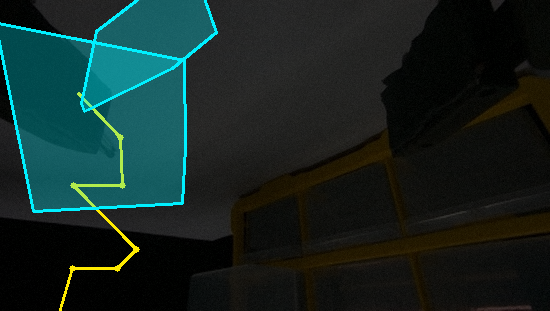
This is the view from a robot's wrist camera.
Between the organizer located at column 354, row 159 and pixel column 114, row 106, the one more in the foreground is pixel column 114, row 106.
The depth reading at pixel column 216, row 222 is 58.1 cm.
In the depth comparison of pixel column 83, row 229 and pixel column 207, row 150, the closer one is pixel column 207, row 150.
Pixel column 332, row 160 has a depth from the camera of 34.8 cm.
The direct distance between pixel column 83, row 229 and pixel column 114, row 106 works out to 45.9 cm.
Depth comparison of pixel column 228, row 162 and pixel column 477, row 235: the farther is pixel column 228, row 162.
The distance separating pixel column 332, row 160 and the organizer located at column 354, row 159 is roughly 4.1 cm.
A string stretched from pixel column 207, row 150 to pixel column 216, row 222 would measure 30.9 cm.
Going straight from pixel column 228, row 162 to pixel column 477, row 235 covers 25.2 cm.
